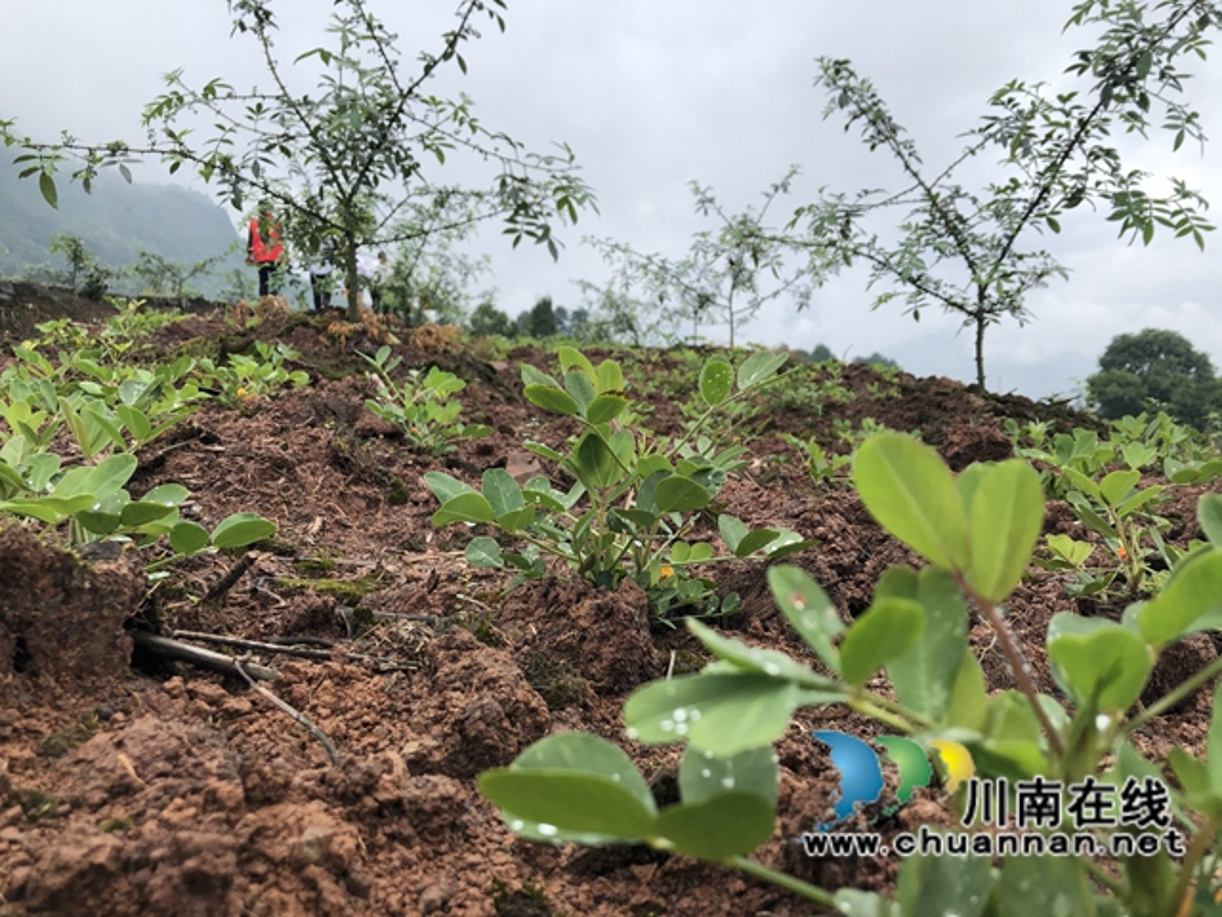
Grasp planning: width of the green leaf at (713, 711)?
Roughly 2.0 cm.
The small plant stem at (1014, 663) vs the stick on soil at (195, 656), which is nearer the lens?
The small plant stem.
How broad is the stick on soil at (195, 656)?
Roughly 0.8 cm.
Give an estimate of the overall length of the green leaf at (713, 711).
Roughly 4.4 cm.
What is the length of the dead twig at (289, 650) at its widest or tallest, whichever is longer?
Roughly 12.4 cm.
